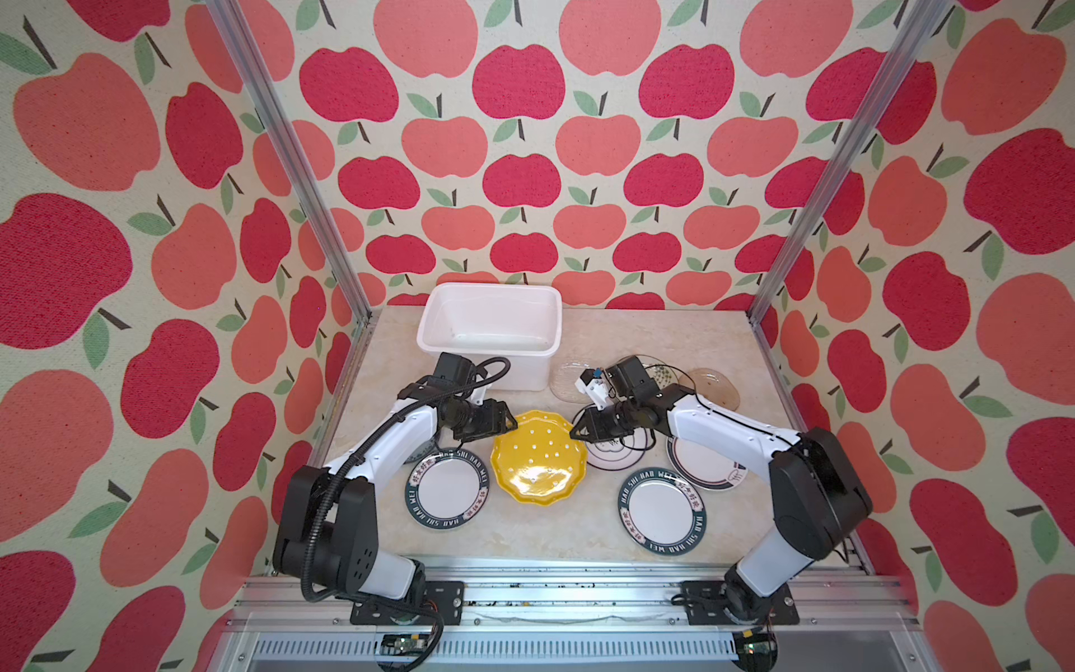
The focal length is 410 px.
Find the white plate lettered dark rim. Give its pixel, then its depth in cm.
(661, 508), 86.0 cm
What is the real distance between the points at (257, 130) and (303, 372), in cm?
50.6
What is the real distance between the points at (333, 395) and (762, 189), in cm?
121.0
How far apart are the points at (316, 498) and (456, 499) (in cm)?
46.4
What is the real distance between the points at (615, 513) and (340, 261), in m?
0.938
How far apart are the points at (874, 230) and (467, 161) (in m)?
0.868
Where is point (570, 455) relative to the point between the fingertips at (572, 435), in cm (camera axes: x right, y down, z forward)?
-0.7, 3.7, -2.4
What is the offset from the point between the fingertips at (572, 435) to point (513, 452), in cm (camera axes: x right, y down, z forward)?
-12.4, 2.9, -2.7
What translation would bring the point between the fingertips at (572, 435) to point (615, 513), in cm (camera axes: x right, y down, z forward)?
8.9, 15.9, -1.4
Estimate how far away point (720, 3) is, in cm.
73.7
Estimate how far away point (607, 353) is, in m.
1.142
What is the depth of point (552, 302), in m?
1.042
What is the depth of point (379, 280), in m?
1.188
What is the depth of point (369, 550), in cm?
46.5
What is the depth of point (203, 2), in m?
0.681
